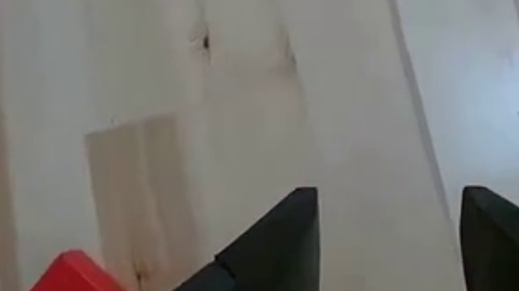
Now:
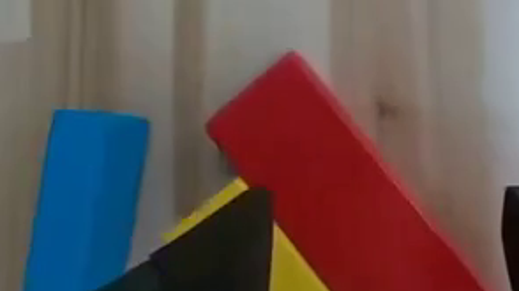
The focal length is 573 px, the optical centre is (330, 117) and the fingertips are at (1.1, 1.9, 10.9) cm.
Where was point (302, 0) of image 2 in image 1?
[78, 212]
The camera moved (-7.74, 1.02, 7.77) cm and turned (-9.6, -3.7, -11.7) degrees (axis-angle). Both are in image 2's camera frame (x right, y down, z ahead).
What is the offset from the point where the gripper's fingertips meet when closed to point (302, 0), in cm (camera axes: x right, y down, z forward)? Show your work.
In image 1: (78, 212)
Lens distortion: small
Without the rotation = (78, 212) rotated by (9.6, 3.7, 11.7) degrees = (118, 67)
Parallax in x = 118 − 302 = -184 px
Pixels from centre = 118 − 330 = -212 px
Depth = (focal length × move right − pixels from centre × move ahead) ÷ parallax = (573 × (-7.74) − (-212) × 7.77) ÷ (-184) = (-4435.02 − (-1647.24)) ÷ (-184) = -2787.78 ÷ (-184) = 15.2 cm
Right of the camera = (x − centre x) × depth ÷ focal length = (302 − 330) × 15.2 ÷ 573 = -0.7 cm
Down from the camera = (y − centre y) × depth ÷ focal length = (0 − 117) × 15.2 ÷ 573 = -3.1 cm
From the fingertips = (right, down, depth) − fingertips = (-0.7, -3.1, 15.2) − (1.1, 1.9, 10.9) = (-1.8, -5.0, 4.3) cm
Would the fingertips close on that exact spot? no
